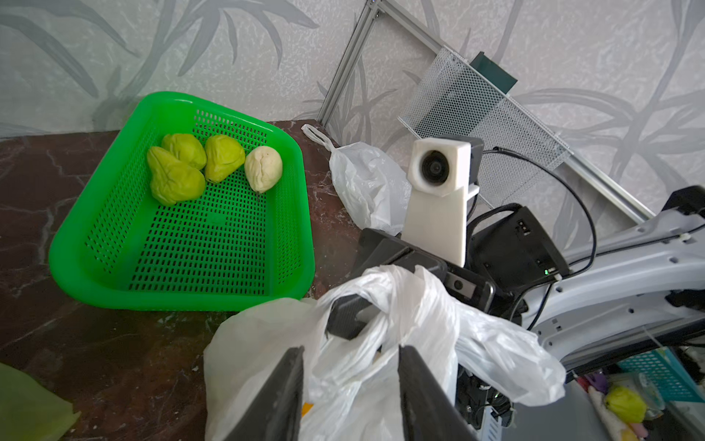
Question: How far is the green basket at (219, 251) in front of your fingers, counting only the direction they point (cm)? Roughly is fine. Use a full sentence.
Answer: Projected onto the approach axis, the distance from the fingertips to the green basket at (219, 251) comes to 27 centimetres.

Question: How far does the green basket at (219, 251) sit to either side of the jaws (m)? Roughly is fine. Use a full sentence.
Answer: Laterally, the green basket at (219, 251) lies away from the gripper tips by 0.21 metres to the left.

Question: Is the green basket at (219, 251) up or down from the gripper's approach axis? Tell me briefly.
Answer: You'd move down.

